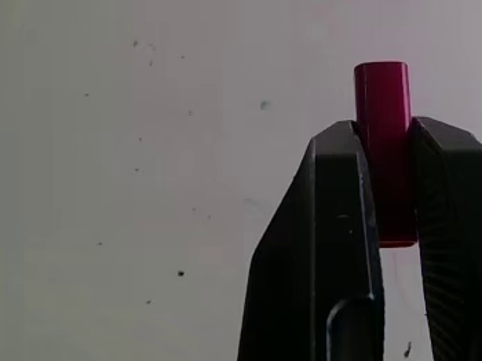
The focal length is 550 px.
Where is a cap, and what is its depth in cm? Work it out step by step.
Pixel: (383, 141)
Endpoints: (380, 63), (392, 247)
Size in the image = sqrt((392 - 380)^2 + (247 - 63)^2) = 184 px
Actual size: about 3.3 cm
Depth = focal length * actual size / size in the image = 550 * 3.3 / 184 = 9.9 cm
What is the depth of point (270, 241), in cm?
6.7
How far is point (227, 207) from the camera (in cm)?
19.4
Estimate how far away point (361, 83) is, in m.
0.100
